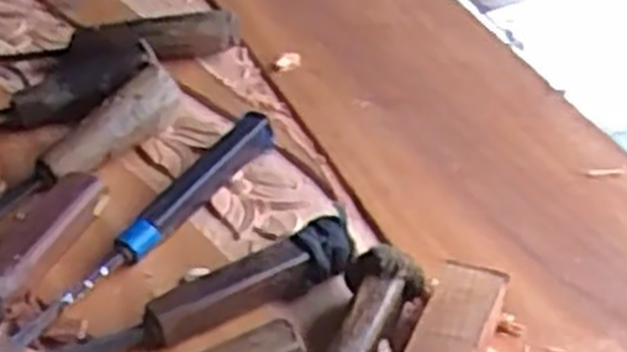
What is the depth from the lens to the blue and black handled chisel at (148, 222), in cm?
57.4
